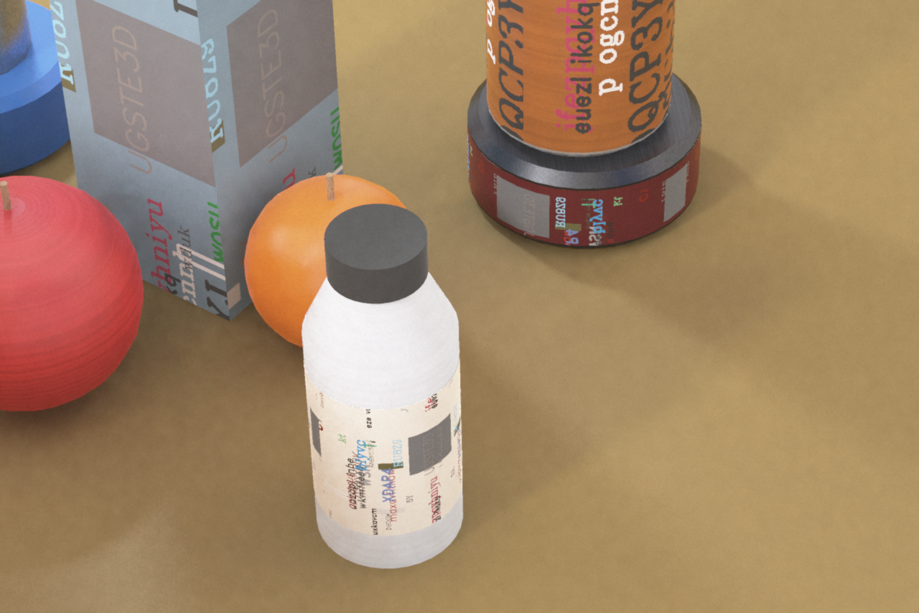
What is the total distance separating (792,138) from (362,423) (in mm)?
273

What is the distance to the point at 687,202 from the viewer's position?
90.1 centimetres

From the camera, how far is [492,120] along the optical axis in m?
0.894

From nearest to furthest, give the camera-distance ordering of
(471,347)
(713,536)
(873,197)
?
(713,536), (471,347), (873,197)

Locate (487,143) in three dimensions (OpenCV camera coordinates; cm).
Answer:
(1.0, -5.8, 88.6)

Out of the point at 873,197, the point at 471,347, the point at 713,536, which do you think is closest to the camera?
the point at 713,536

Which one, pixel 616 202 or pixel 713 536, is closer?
pixel 713 536

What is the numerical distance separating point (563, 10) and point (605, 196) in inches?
2.95

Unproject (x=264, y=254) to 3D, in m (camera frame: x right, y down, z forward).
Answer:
(-0.065, -0.017, 0.825)

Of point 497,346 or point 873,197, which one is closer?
point 497,346

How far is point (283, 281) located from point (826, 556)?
19.8 cm

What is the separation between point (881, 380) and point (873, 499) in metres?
0.056

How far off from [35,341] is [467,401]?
0.479 ft

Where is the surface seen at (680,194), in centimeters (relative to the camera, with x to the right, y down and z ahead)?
(7.9, -4.0, 89.3)

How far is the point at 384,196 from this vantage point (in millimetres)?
835

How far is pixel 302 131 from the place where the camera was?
2.817 feet

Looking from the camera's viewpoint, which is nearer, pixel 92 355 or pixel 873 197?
pixel 92 355

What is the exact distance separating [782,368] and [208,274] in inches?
7.85

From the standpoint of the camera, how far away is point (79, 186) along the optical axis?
0.874m

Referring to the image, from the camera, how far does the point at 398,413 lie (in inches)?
28.92

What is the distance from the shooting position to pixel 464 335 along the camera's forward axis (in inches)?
33.84

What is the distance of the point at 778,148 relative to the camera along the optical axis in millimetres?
935

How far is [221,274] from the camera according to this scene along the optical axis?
853mm
